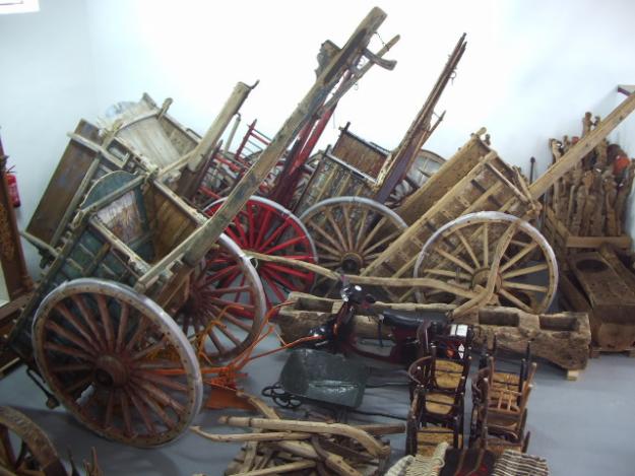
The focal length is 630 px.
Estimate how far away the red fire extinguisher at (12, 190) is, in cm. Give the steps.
Edge pixels: (9, 168), (17, 208)
Physical size ≈ 33.7 cm
Apparent size = √((17 − 9)² + (208 − 168)²) = 41 px
Depth = focal length × physical size / apparent size = 630 × 33.7 / 41 = 517.8 cm
